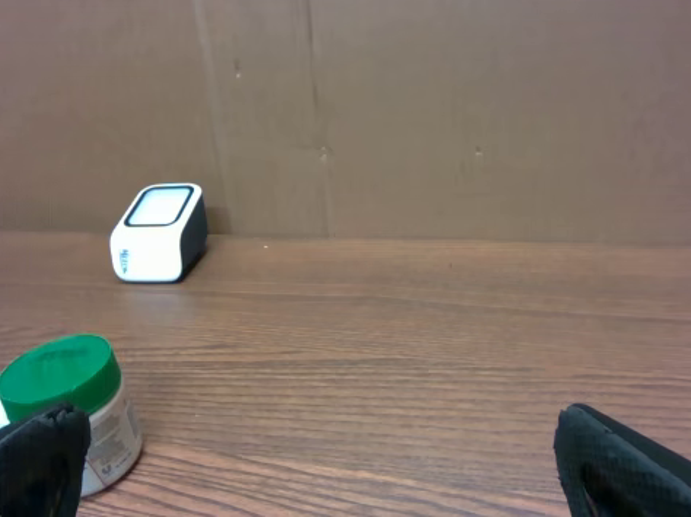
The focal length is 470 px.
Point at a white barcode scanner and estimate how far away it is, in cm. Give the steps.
Location: (158, 233)
Edges: (112, 233), (206, 233)
Span in pixels = 206 - 112 = 94 px
Actual span ~ 11.1 cm
Depth = focal length * actual span / span in pixels = 470 * 11.1 / 94 = 55.5 cm
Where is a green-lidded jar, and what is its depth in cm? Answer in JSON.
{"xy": [67, 372], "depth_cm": 28.5}
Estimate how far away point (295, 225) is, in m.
0.668
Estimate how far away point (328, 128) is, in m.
0.597
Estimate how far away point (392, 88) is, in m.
0.557
